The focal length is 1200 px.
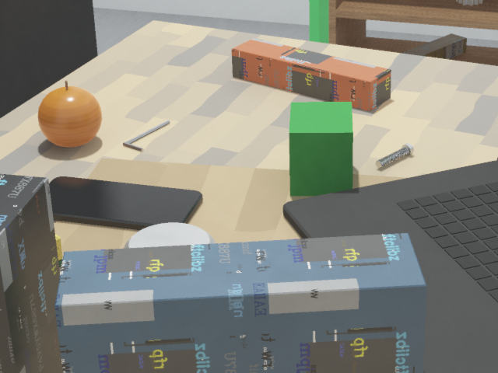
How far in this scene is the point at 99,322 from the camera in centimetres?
72.4

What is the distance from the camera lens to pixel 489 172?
3.864ft

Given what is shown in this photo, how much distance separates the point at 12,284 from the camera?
2.601 feet

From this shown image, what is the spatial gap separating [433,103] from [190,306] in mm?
708

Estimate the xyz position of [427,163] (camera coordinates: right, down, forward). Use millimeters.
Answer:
(183, -24, 1229)

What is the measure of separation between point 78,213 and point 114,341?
0.421 metres

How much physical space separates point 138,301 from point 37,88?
3.079 feet

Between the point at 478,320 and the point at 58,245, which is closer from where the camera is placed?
the point at 478,320

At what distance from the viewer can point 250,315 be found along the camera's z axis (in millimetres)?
727

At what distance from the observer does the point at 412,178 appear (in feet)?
3.847

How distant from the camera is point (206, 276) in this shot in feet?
2.433

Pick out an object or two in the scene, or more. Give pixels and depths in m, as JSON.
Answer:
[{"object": "phone", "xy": [120, 203], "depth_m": 1.154}, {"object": "bolt", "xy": [395, 155], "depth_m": 1.229}]

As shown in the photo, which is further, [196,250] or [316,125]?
[316,125]

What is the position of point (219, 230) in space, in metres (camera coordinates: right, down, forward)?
(-0.027, 0.041, 1.117)

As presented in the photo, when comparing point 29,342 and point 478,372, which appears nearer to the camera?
point 29,342

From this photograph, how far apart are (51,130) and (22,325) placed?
475 millimetres

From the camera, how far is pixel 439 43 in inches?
111.34

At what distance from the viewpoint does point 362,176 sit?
3.960 feet
